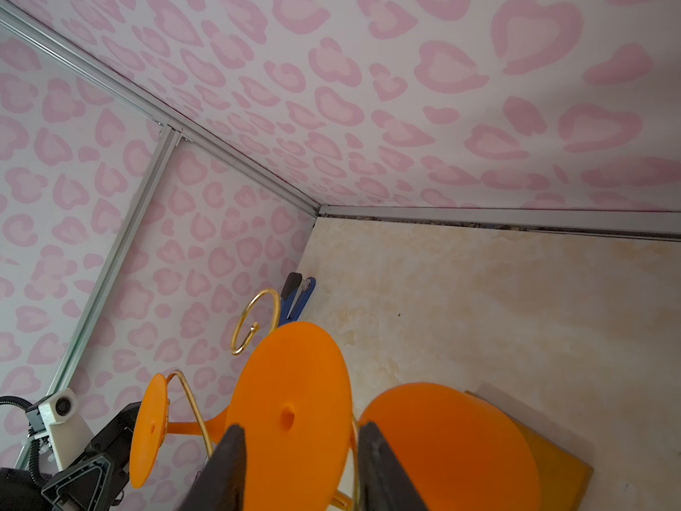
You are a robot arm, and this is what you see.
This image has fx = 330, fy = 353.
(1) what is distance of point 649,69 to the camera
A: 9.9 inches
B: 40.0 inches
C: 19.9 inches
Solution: A
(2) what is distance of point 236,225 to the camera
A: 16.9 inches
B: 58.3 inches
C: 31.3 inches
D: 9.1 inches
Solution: C
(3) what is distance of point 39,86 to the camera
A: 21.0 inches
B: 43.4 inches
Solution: A
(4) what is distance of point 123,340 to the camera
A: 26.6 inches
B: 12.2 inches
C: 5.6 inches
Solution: A
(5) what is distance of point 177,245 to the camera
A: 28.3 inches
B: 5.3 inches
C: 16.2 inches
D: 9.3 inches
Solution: A
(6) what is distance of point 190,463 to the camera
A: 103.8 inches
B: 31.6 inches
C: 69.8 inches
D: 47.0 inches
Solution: B
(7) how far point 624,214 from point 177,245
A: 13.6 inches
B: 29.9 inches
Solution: B
